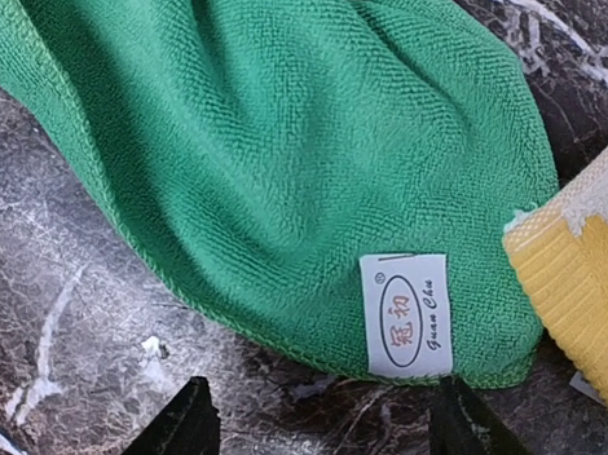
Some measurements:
Q1. What translation, sideways and vertical only, points the jaws at the small white label at (405,285), in centimetres? Format: JSON Count left and up as positive.
A1. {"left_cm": -2.2, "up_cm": 1.0}

Q2. What's the remaining forward stroke to the small white label at (405,285), in centimetres? Format: JSON
A2. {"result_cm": 3.1}

Q3. If the gripper moves 2.7 centimeters in the direction it points, is it still short of the green towel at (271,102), or not? Format: JSON
A3. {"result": true}

Q4. Identify whether the green towel is left or right of the gripper in the image. Format: JSON
A4. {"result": "left"}

Q5. Camera frame question: should the TCP go up or down to point at the green towel? Format: JSON
A5. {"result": "up"}

